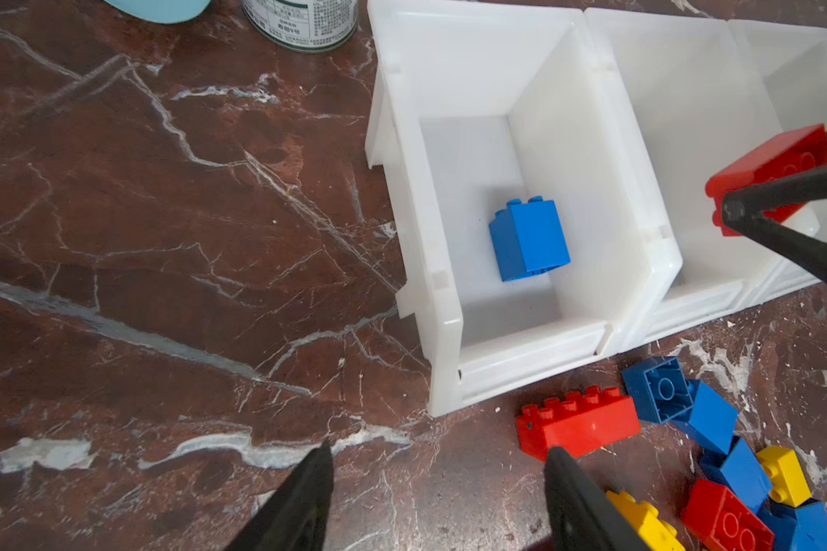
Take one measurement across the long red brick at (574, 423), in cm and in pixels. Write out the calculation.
True size ≈ 7.1 cm
Edge pixels: (520, 440), (634, 406)
Size in pixels = √((634 − 520)² + (440 − 406)²) = 119 px
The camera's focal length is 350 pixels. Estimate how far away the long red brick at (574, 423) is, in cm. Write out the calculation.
Depth = focal length × true size / size in pixels = 350 × 7.1 / 119 = 20.9 cm
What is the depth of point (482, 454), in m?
0.21
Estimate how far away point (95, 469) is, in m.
0.15
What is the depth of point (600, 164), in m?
0.19
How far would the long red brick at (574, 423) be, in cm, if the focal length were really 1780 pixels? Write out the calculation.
Depth = focal length × true size / size in pixels = 1780 × 7.1 / 119 = 106.2 cm
